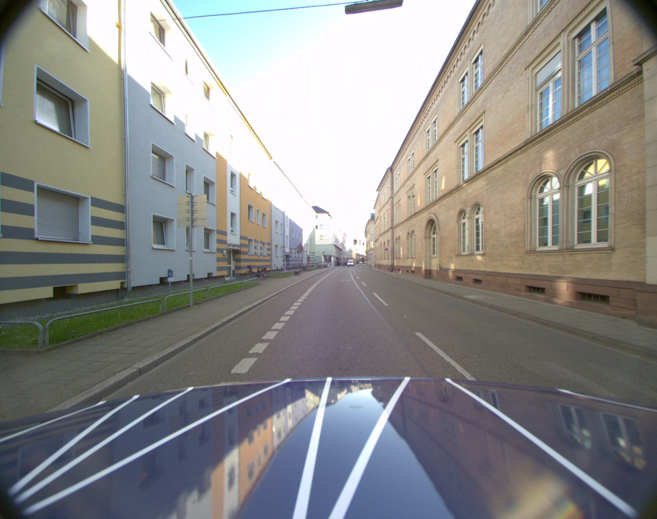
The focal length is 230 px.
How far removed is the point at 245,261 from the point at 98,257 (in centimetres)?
1068

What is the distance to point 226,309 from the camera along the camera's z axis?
7724mm

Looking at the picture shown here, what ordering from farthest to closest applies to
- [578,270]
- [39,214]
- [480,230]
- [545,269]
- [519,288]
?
[480,230]
[519,288]
[545,269]
[578,270]
[39,214]

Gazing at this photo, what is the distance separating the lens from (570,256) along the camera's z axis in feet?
23.2

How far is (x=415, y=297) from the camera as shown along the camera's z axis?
34.7 ft

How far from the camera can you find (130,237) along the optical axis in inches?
318

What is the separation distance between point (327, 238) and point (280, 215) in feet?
130

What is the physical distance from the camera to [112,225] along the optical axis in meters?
7.37

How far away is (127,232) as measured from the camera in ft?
25.7

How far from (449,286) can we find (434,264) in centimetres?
517

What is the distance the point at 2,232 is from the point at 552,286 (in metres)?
14.7

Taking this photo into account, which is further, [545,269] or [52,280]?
[545,269]

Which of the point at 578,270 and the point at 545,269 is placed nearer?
the point at 578,270

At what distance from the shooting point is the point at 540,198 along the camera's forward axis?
27.6 feet

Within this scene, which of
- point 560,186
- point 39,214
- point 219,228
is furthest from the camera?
point 219,228

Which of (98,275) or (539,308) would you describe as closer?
(98,275)

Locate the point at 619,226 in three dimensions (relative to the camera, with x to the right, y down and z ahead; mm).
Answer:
(7336, -899, 5847)

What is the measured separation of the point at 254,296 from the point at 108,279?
15.9 feet

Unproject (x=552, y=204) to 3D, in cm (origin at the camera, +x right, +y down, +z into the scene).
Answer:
(767, -197, 793)

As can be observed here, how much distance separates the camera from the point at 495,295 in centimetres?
1021

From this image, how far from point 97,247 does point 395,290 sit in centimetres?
1244

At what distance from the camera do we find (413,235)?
913 inches

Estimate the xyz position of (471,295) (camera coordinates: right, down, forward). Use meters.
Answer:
(6.50, 1.52, 10.57)
